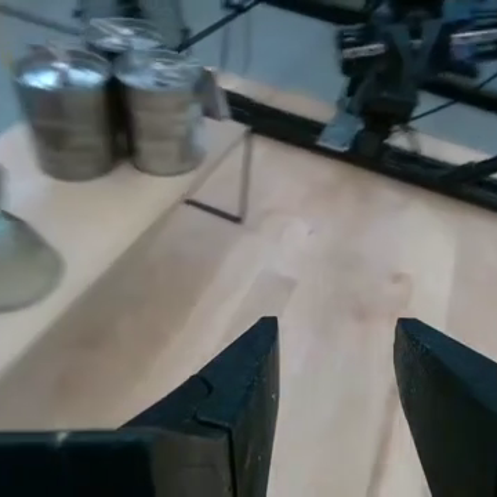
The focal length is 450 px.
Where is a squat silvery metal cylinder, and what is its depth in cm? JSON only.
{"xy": [60, 83], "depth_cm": 35.9}
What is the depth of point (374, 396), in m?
0.468
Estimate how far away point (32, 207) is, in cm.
38.3
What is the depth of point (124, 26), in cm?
44.4
